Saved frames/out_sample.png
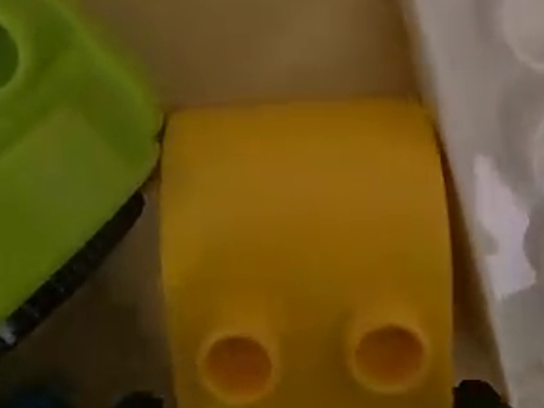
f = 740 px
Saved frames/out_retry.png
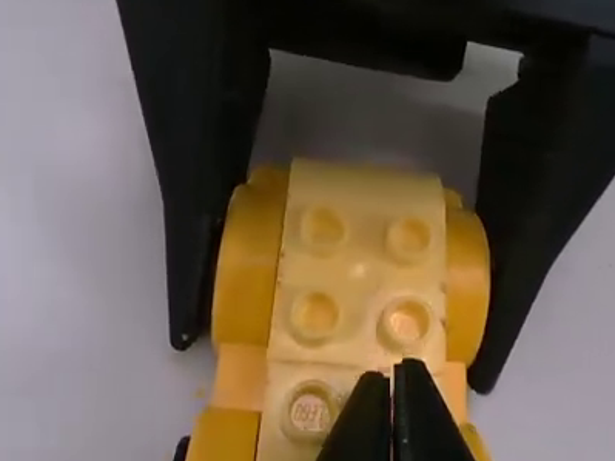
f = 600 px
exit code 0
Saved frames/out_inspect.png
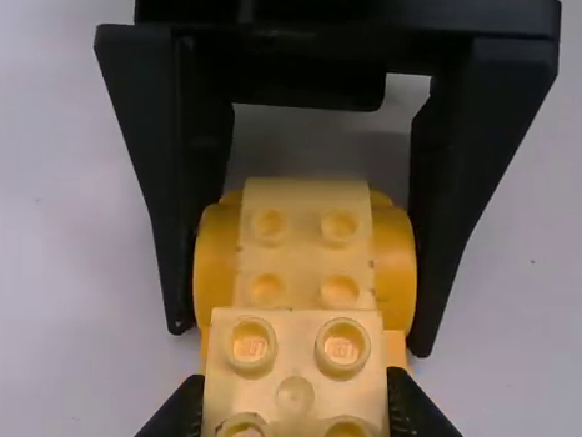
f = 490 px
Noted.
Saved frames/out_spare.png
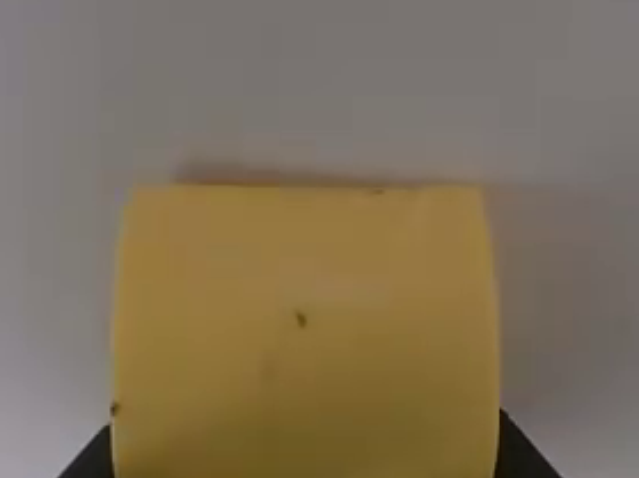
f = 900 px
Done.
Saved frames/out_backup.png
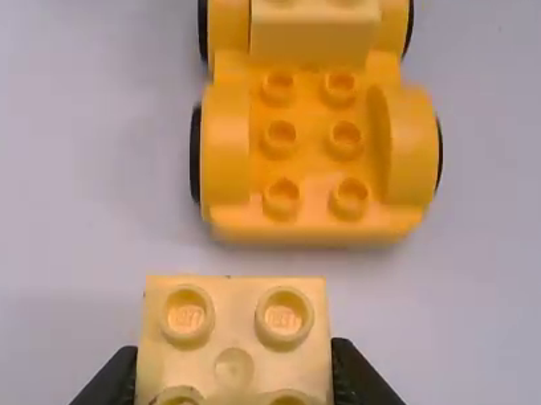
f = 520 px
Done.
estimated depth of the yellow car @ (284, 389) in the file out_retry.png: 10.9cm
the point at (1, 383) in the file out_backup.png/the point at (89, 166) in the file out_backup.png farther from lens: the point at (89, 166) in the file out_backup.png
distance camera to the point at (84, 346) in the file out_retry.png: 14.1cm
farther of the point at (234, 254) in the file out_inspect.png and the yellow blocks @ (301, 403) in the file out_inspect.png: the point at (234, 254) in the file out_inspect.png
